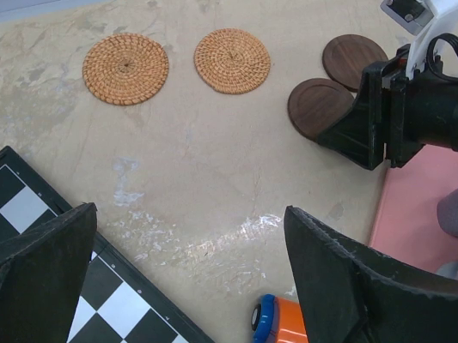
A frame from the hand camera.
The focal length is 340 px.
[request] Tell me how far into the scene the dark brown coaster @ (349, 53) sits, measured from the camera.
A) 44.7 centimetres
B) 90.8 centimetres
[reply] A)
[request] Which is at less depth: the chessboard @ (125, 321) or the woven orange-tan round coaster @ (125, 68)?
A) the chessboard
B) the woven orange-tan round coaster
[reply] A)
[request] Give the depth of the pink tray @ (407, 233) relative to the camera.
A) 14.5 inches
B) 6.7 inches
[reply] A)
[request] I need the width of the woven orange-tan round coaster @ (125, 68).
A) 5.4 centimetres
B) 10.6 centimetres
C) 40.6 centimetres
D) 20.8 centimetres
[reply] B)
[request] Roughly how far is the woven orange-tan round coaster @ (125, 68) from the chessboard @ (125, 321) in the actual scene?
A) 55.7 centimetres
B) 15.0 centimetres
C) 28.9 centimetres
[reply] C)
